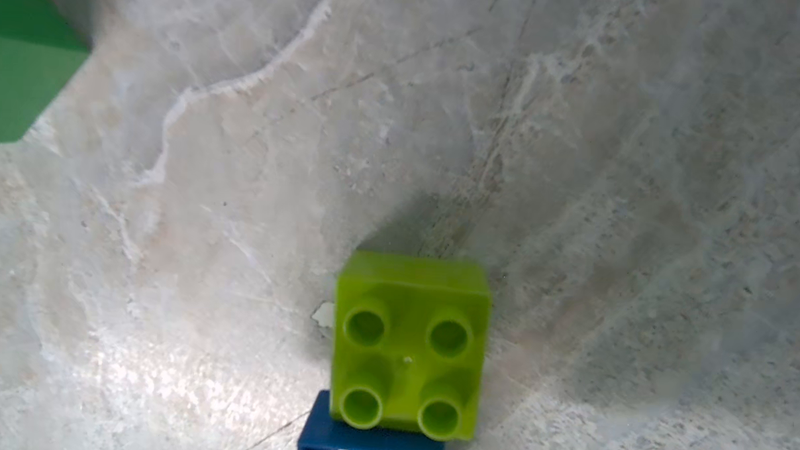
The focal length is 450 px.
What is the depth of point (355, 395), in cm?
9.7
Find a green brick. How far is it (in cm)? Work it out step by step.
Position in the image: (412, 306)
Endpoints: (335, 339), (483, 353)
Span in the image = sqrt((483 - 335)^2 + (353 - 339)^2) = 149 px
Actual span ≈ 3.0 cm
Depth = focal length * actual span / span in the image = 450 * 3.0 / 149 = 9.1 cm
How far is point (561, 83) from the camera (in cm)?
9.9
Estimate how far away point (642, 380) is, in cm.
11.1
